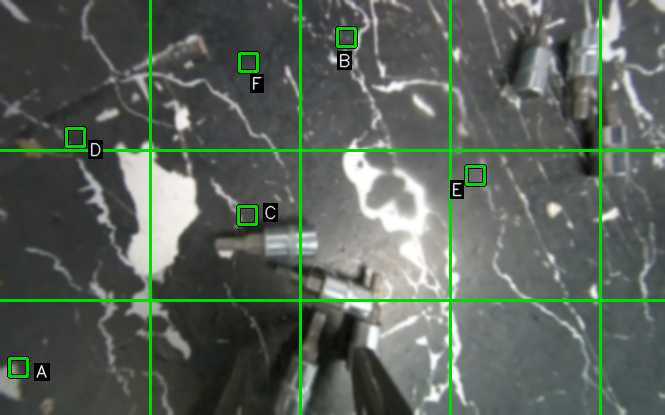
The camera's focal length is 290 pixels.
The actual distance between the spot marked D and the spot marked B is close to 96 mm.
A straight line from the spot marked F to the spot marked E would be 97 mm long.
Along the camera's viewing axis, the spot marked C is 97 mm out.
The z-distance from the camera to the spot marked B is 105 mm.
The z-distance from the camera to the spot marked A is 78 mm.
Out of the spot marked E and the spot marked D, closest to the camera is the spot marked D.
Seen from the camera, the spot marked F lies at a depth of 96 mm.
